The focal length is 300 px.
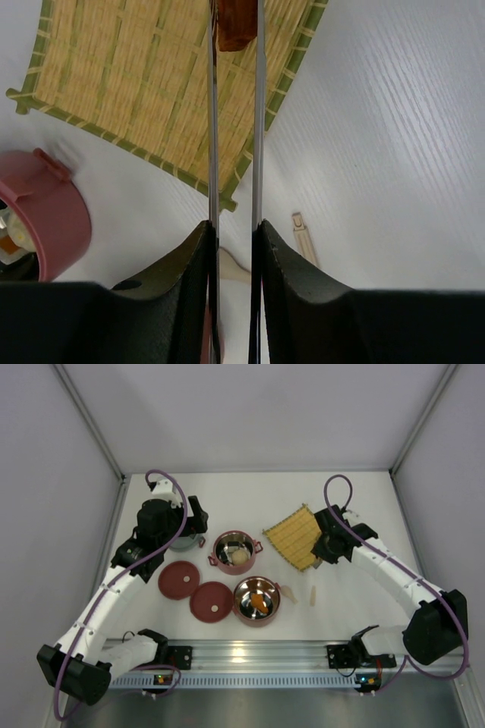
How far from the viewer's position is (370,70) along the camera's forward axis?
0.216 m

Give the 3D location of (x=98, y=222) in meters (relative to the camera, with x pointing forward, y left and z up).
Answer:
(0.323, 0.158, -0.042)

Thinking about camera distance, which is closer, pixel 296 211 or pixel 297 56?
pixel 297 56

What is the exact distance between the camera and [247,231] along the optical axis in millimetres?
287

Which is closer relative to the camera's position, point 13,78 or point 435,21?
point 435,21

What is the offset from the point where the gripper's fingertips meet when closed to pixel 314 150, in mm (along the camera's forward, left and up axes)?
(97, -63, 48)

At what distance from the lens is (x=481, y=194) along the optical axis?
0.229 m

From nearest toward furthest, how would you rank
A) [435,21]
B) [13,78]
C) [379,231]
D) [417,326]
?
[417,326] → [435,21] → [379,231] → [13,78]

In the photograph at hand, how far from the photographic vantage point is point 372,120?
0.228 metres

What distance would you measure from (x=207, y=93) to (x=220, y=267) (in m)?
0.170

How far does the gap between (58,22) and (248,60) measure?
0.165 m

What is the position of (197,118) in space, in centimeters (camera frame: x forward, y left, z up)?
(25.1, 3.8, 5.6)

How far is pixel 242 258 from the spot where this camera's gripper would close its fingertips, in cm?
15.9

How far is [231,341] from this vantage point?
343 millimetres

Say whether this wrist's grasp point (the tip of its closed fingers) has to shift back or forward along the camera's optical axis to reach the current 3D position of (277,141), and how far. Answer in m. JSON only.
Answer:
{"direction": "forward", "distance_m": 0.100}

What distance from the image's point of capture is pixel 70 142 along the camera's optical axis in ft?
0.965

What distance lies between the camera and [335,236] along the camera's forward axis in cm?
26.8

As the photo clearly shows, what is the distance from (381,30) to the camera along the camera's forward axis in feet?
0.675

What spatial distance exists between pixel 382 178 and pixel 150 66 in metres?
0.212

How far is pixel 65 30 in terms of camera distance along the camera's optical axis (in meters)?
0.247

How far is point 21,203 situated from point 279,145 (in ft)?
0.751

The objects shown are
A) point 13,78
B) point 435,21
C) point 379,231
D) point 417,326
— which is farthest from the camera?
point 13,78

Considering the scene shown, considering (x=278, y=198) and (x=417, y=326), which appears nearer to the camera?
(x=417, y=326)

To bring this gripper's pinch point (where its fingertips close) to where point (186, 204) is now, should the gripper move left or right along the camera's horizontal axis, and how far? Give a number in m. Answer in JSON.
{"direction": "left", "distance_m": 0.051}

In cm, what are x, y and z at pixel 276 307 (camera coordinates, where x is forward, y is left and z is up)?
(8.4, -1.0, -3.5)

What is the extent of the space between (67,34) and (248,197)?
20.9 cm

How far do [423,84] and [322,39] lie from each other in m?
0.080
